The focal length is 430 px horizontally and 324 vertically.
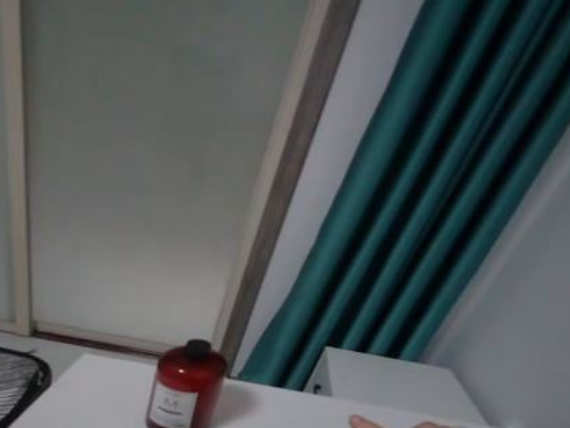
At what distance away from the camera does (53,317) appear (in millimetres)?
1682

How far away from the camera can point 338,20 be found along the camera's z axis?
115.3cm

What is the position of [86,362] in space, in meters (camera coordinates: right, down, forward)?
(-0.277, 0.268, 0.532)

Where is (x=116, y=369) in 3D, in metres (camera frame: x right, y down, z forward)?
(-0.232, 0.277, 0.524)

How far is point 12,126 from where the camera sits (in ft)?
4.43

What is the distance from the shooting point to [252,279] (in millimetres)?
1370

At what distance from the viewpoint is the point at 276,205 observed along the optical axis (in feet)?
4.20

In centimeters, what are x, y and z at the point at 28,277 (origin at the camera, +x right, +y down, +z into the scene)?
(-100.0, 31.9, 159.1)

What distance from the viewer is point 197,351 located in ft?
1.32

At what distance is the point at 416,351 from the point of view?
4.326ft

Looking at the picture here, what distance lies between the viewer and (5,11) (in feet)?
4.12

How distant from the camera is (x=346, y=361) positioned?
3.897 feet

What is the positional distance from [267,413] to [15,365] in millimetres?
554
